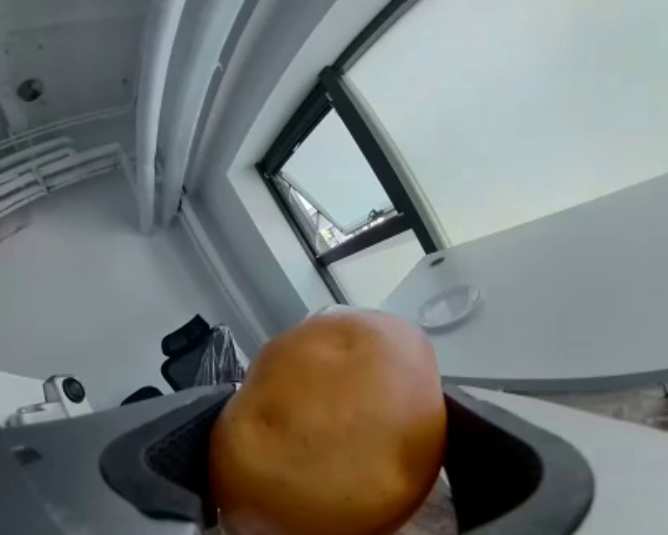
Comparing the fruit near (329, 431) and the plate near (447, 308), the more distant object is the plate.
For the spot at (130, 223) versus the spot at (472, 88), closer to the camera is the spot at (472, 88).
The spot at (422, 176) is at a depth of 1159 mm.
As the crow flies, the fruit near (329, 431) to the plate near (447, 308) is 528 mm.
Measured from the camera, the farther of the spot at (341, 103) and the spot at (160, 376) is the spot at (160, 376).
The distance from the camera to the spot at (206, 260) comes out to 2078 mm.
